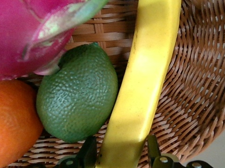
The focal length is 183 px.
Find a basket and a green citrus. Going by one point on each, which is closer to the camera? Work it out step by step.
Basket: pixel (198, 68), depth ~ 18.1 cm
Green citrus: pixel (78, 98), depth ~ 13.6 cm
Comparison: 13.6 < 18.1
Closer to the camera: green citrus
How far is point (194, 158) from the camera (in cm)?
25.1
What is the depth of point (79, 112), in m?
0.138
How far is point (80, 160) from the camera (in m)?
0.120
